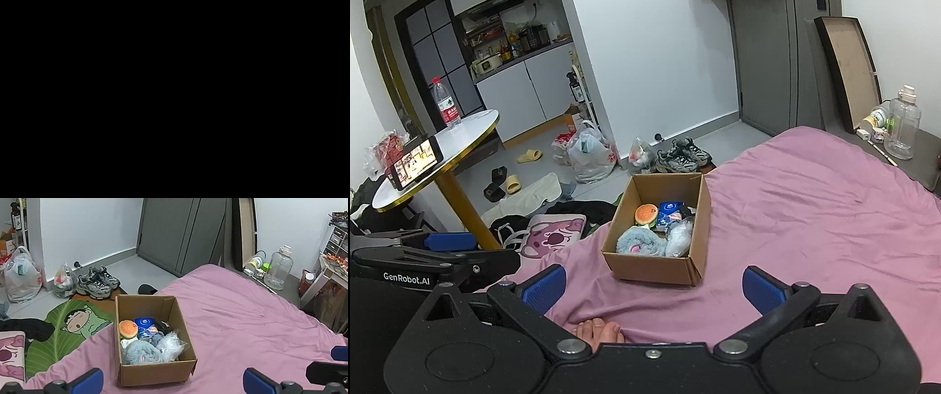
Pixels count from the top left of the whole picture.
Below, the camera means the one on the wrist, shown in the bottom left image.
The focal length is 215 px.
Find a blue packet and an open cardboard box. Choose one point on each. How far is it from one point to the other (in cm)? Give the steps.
Blue packet: pixel (144, 323), depth ≈ 54.7 cm
Open cardboard box: pixel (154, 374), depth ≈ 41.3 cm
Offset in the image plane ≈ 10.5 cm
Depth offset = 54.7 - 41.3 = 13.4 cm
Straight-line distance = sqrt(offset in the image plane^2 + depth offset^2) = sqrt(10.5^2 + 13.4^2) = 17.0 cm
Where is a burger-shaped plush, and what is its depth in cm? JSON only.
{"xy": [128, 328], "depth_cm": 51.1}
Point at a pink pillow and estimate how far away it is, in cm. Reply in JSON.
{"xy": [0, 357], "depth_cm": 71.8}
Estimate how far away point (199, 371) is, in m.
0.50
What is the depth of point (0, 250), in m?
1.21
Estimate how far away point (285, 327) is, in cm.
69.5
